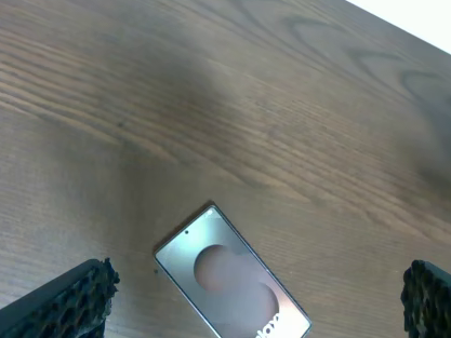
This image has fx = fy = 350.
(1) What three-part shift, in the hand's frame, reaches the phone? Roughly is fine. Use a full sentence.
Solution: Getting the fingertips onto the phone requires moving 3 centimeters left, 20 centimeters down and 18 centimeters forward.
